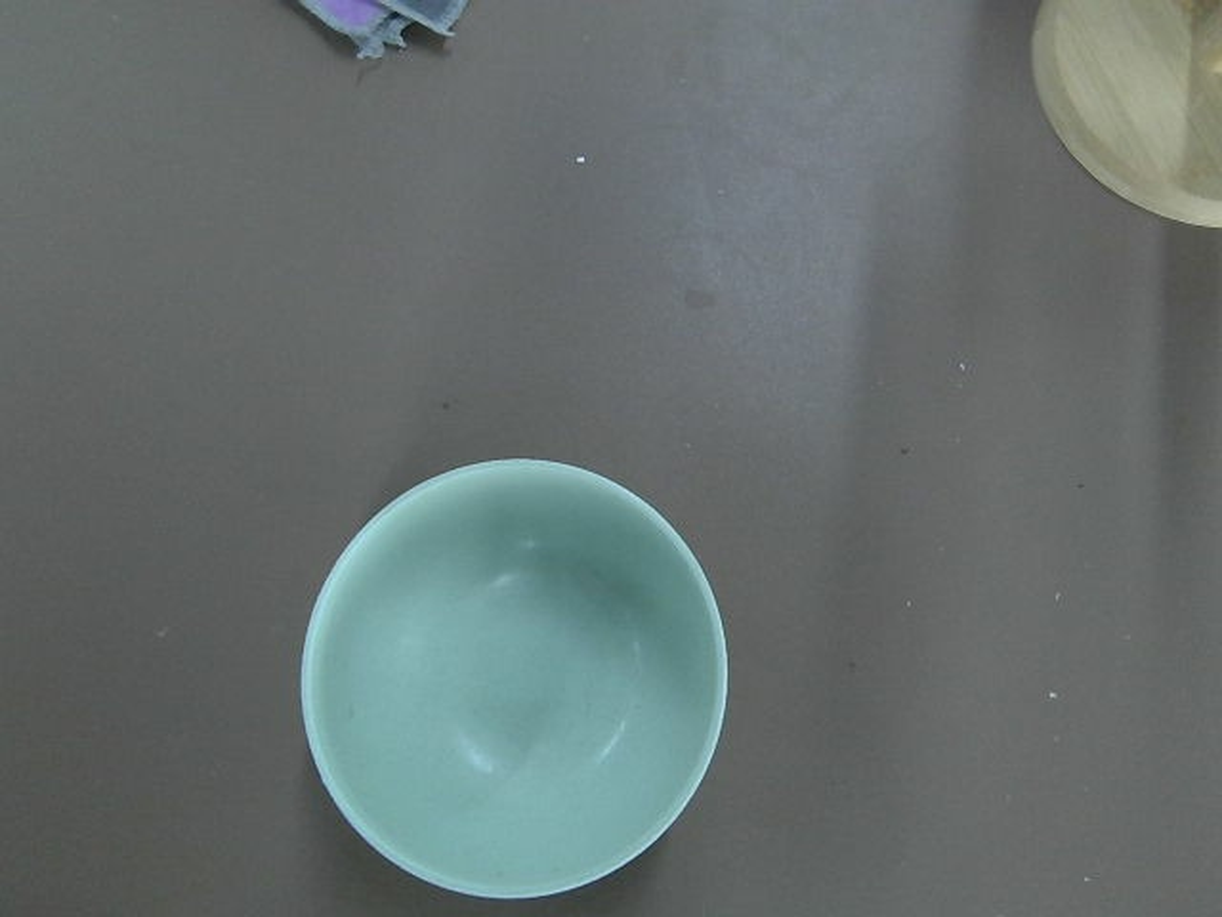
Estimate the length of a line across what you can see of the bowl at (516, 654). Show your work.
Real size ≈ 13.4 cm
Opposite edges: (302, 679), (726, 679)
Size in pixels = 726 - 302 = 424 px
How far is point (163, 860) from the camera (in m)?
0.32
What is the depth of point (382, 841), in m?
0.27
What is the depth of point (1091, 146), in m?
0.37
